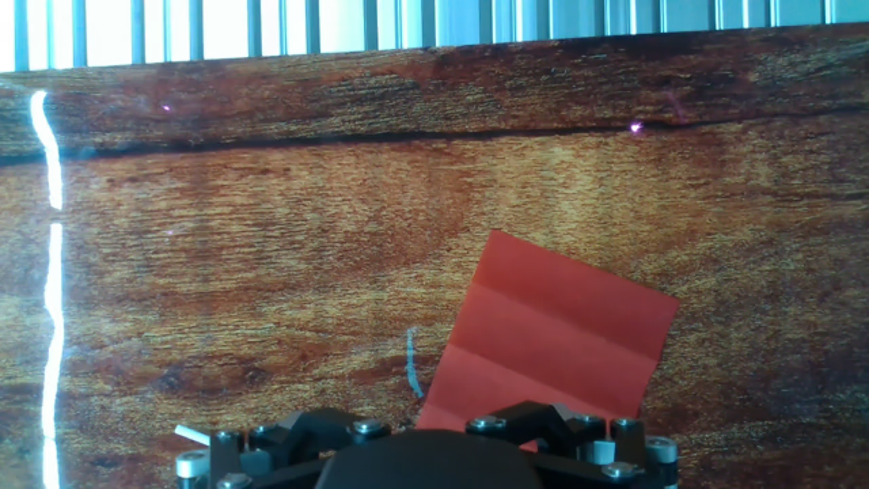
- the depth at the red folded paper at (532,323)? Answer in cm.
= 42.3
